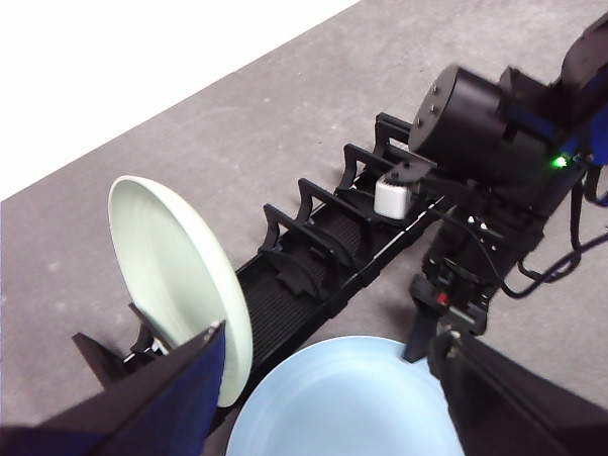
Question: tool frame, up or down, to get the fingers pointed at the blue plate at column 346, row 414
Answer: down

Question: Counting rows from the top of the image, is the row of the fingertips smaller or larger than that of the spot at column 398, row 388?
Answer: smaller

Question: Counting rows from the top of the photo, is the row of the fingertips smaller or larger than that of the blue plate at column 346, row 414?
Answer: smaller

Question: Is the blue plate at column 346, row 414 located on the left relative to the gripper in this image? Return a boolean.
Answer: false

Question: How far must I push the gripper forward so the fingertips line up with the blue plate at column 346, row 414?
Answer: 20.7 centimeters

